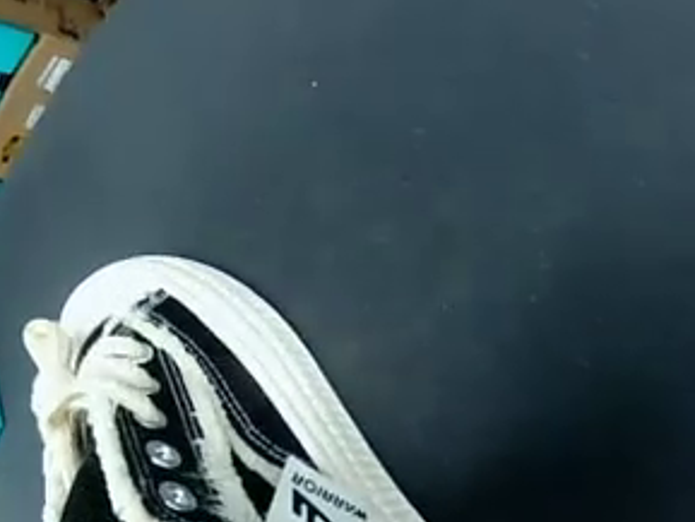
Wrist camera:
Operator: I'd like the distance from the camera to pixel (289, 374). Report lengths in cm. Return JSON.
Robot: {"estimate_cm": 19}
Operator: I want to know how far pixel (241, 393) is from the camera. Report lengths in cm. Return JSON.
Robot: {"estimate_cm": 17}
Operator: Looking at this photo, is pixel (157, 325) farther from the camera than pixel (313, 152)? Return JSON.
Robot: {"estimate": false}
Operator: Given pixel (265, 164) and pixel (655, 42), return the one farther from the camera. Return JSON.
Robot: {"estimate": "pixel (265, 164)"}
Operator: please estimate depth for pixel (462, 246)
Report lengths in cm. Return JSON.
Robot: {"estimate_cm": 18}
